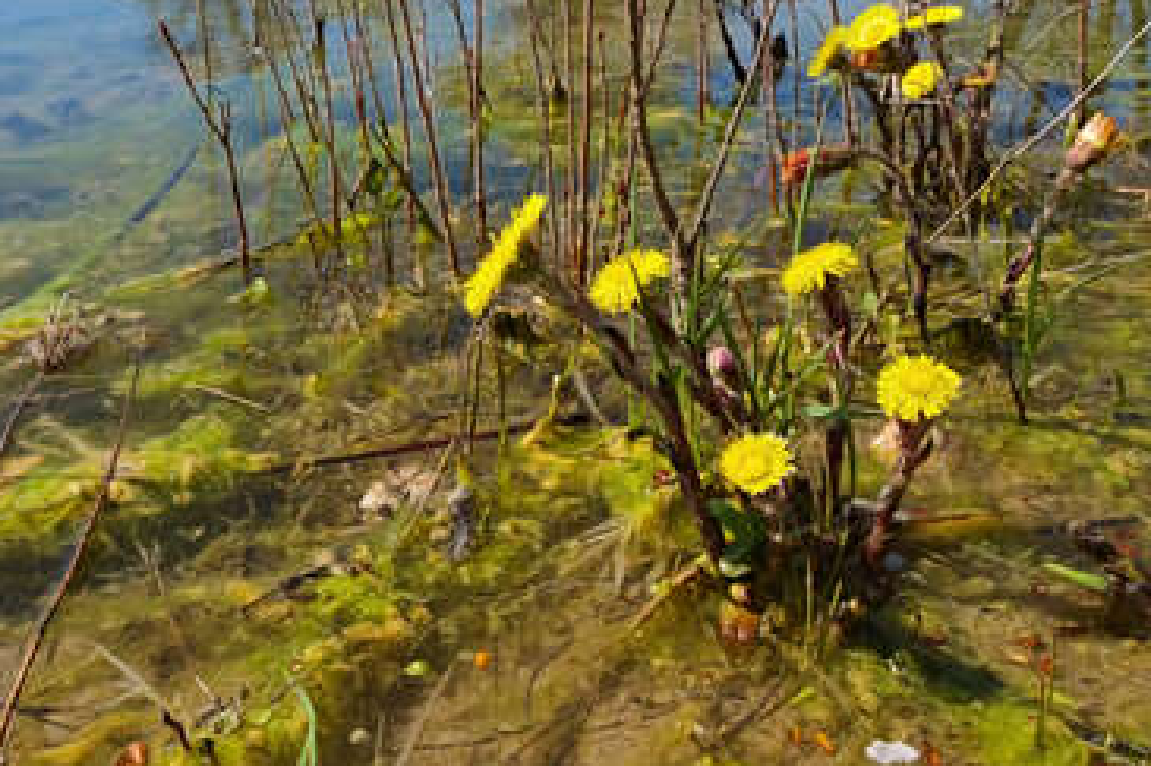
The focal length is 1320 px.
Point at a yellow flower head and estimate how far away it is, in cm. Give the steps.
Pixel: (502, 256)
Endpoints: (468, 313), (540, 197)
Apparent size = sqrt((540 - 468)**2 + (313 - 197)**2) = 137 px
True size ~ 3.2 cm
Depth = focal length * true size / apparent size = 1320 * 3.2 / 137 = 30.8 cm
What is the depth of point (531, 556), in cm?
45.1
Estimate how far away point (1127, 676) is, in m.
0.376
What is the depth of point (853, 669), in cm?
38.3
